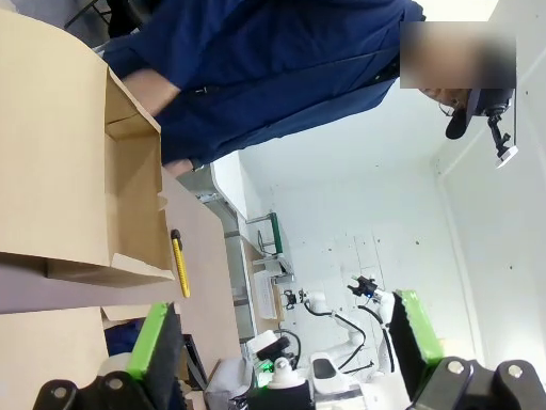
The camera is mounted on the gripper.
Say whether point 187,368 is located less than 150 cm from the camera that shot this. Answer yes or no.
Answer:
yes
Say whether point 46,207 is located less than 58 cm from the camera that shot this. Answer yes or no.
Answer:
yes
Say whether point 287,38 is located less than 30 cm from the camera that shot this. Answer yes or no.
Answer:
no
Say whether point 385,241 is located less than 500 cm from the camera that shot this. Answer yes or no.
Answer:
yes
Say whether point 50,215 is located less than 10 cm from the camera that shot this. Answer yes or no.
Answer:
no
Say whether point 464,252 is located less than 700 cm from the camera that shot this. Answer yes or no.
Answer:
yes
